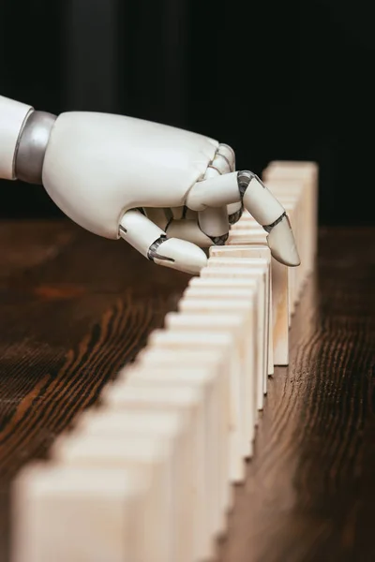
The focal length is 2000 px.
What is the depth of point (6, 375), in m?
1.173
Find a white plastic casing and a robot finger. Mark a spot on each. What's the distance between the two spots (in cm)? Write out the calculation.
White plastic casing: pixel (119, 167), depth ~ 112.3 cm
Robot finger: pixel (253, 205), depth ~ 111.2 cm
Difference across the image ~ 7.8 cm
Depth difference = 112.3 - 111.2 = 1.1 cm
Distance = sqrt(difference across the image**2 + depth difference**2) = sqrt(7.8**2 + 1.1**2) = 7.9 cm
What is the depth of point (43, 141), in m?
1.134
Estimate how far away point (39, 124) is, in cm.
113.8
